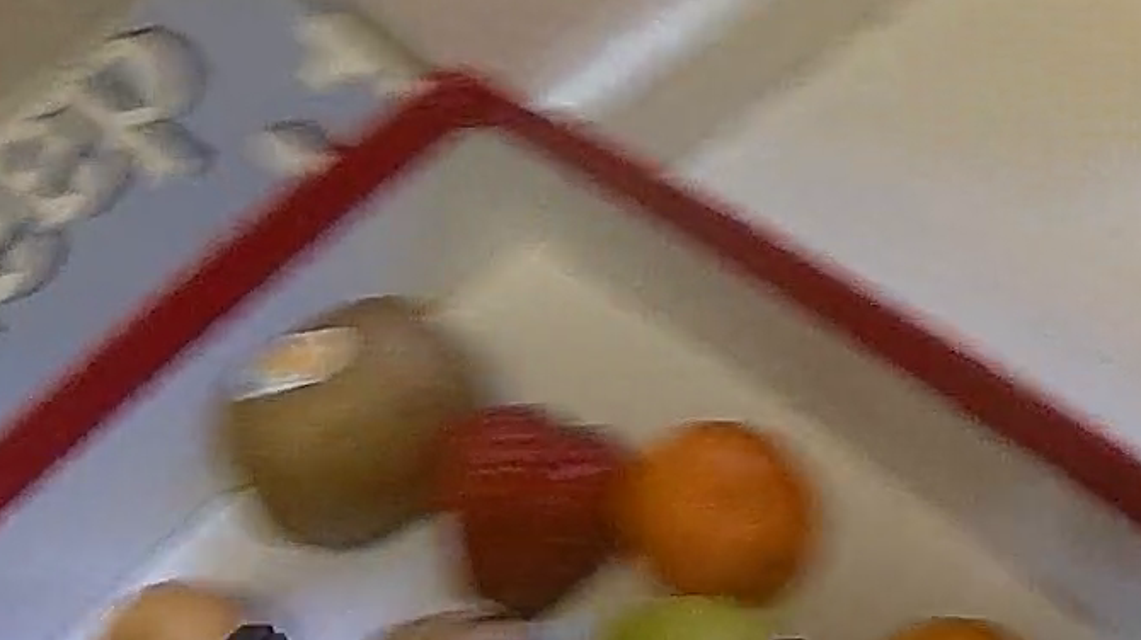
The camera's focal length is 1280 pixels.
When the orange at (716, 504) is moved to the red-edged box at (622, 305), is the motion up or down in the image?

up

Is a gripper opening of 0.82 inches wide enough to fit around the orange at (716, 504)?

nope

